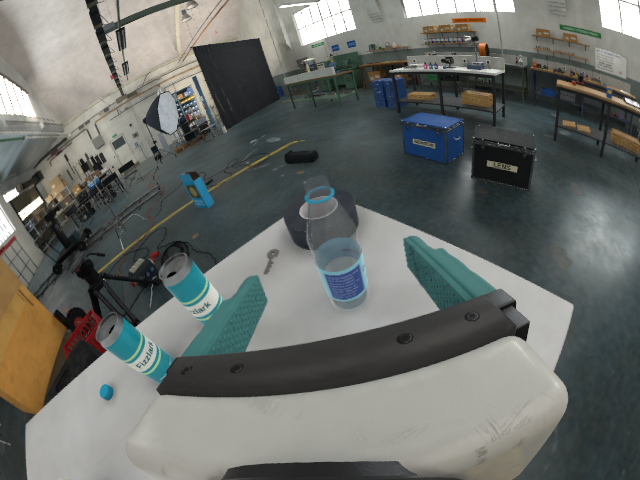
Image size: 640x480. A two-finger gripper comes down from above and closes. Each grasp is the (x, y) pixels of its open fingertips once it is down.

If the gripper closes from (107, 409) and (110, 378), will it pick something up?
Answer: Yes

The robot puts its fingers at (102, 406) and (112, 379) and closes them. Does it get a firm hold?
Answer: Yes

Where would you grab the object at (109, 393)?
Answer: [[104, 404], [112, 382]]

